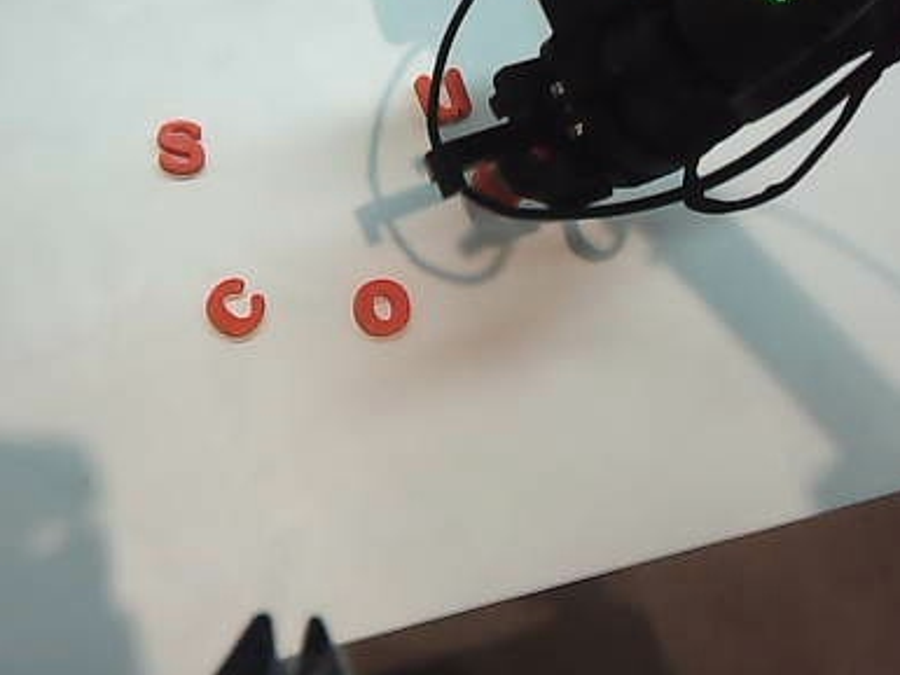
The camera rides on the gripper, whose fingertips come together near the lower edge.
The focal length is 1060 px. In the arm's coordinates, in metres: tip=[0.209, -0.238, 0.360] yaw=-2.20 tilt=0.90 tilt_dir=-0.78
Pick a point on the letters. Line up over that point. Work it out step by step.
Letters: pixel (234, 307)
Where the gripper would land: (187, 653)
Error right in the picture ~ 0.007 m
Error up in the picture ~ 0.134 m
Picture right, in the arm's axes = (cos(yaw), sin(yaw)) = (cos(-2.20), sin(-2.20)) = (-0.589, -0.808)
Picture up, in the arm's axes = (-sin(yaw), cos(yaw)) = (0.808, -0.589)
Move = error right * picture right + error up * picture up = 0.007 * (-0.589, -0.808) + 0.134 * (0.808, -0.589) = (0.104, -0.085) m
Target = tip + move = (0.209, -0.238) + (0.104, -0.085) = (0.313, -0.323) m
Distance to move = sqrt(0.104**2 + (-0.085)**2) = 0.134 m
Already lined up (within 0.02 m)? 0.134 >= 0.02, so no
